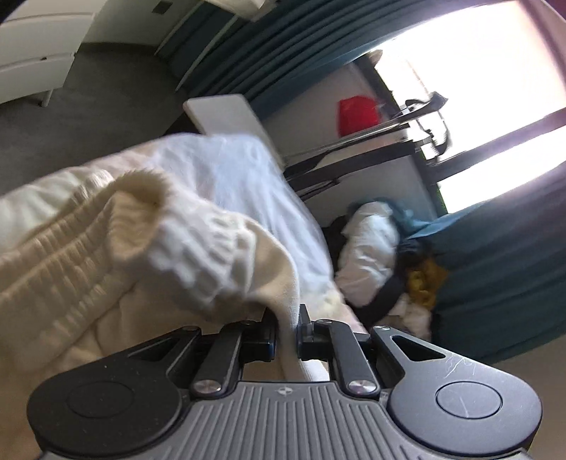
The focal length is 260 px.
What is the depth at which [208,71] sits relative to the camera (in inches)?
48.31

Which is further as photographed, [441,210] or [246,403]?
[441,210]

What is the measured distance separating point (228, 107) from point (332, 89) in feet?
2.07

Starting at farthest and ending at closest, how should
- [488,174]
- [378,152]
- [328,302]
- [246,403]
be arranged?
[488,174]
[378,152]
[328,302]
[246,403]

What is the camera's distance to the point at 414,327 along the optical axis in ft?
3.32

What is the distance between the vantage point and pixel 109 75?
0.87m

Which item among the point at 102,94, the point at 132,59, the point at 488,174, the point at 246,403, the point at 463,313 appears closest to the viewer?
the point at 246,403

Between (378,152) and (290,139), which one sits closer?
(378,152)

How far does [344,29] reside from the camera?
3.038ft

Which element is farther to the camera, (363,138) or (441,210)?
(441,210)

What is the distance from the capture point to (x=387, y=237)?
1078 mm

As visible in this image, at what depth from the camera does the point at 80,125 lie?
0.72 metres

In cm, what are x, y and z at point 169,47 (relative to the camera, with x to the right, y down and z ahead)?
(-69.4, -120.1, 113.8)

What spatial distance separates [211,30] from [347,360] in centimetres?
160.2

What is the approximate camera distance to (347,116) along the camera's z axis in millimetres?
1028

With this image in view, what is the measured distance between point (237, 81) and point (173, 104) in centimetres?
37.4

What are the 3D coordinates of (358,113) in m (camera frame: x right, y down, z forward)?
(0.315, -0.572, 1.002)

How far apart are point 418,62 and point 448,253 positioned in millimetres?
1077

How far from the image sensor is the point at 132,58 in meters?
1.01

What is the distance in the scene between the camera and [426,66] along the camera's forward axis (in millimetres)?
1052

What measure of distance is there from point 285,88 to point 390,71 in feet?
1.96

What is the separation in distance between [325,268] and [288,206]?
0.12 meters

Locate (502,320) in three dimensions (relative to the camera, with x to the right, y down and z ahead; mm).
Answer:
(1514, 508, 1318)
